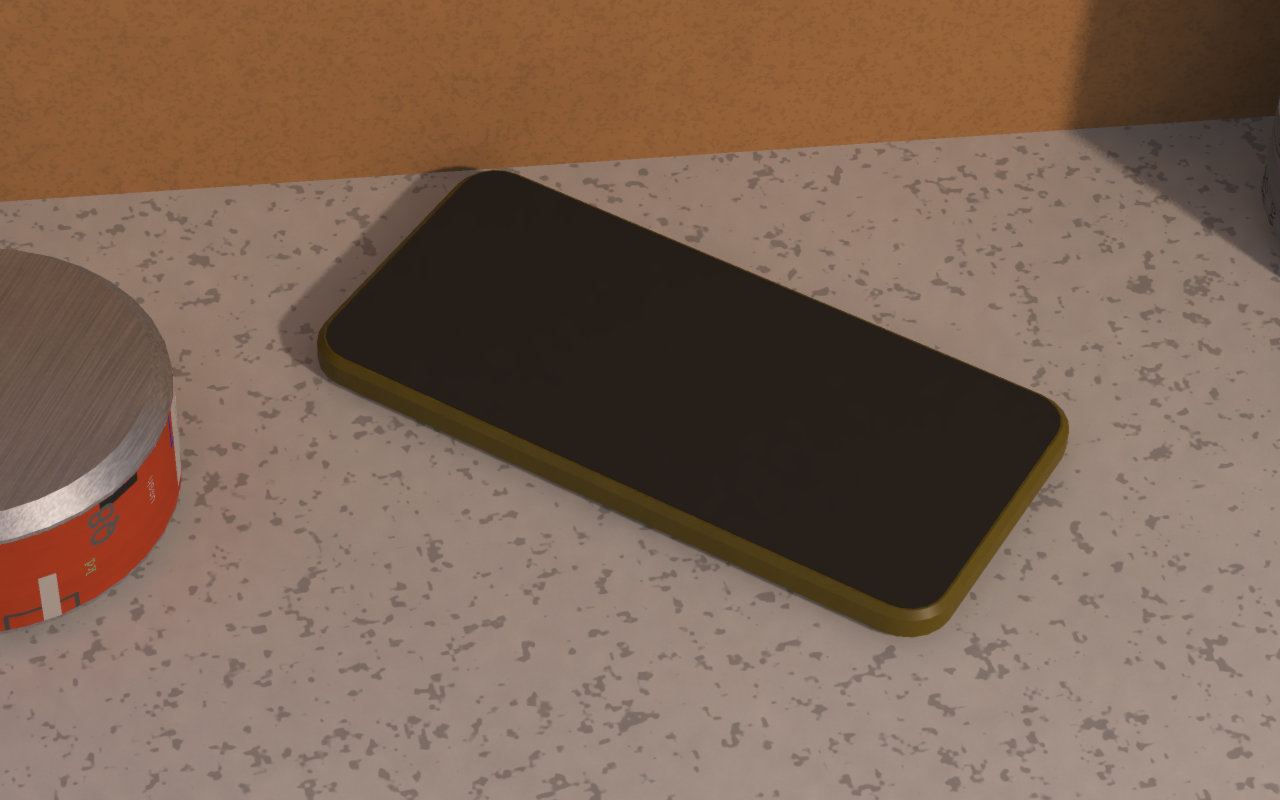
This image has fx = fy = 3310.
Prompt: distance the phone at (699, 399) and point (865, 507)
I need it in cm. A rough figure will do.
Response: 5 centimetres

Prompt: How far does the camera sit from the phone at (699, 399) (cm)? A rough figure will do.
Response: 71 centimetres

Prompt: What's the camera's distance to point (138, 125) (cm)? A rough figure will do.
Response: 74 centimetres

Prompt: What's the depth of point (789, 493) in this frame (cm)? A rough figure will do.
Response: 69 centimetres

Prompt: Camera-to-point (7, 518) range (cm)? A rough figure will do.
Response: 64 centimetres

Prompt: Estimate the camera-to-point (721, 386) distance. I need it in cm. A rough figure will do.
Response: 71 centimetres

